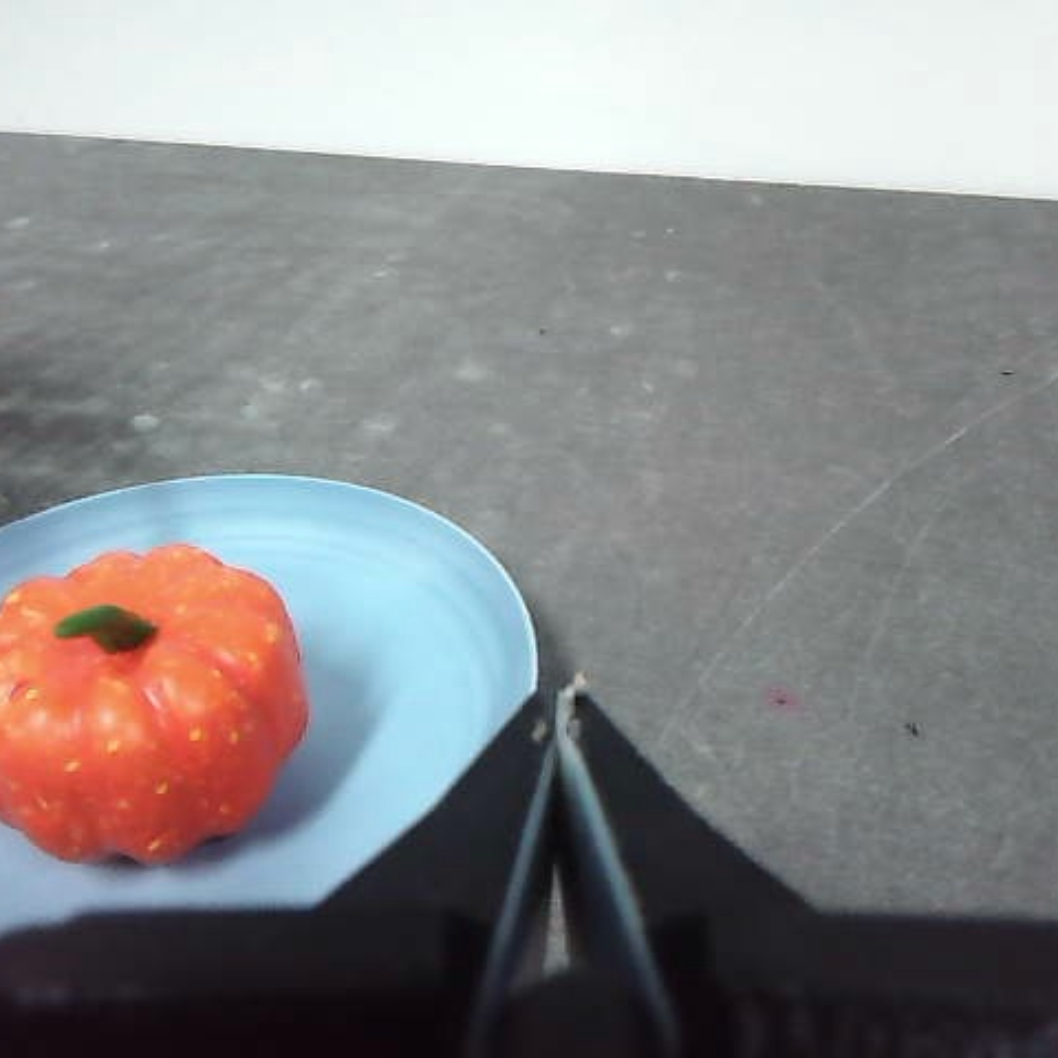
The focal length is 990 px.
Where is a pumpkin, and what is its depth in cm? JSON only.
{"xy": [131, 706], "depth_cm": 21.9}
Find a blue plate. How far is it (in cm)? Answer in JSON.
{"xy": [415, 629], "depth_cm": 31.3}
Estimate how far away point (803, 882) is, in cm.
24.5
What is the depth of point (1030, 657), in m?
0.308
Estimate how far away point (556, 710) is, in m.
0.125
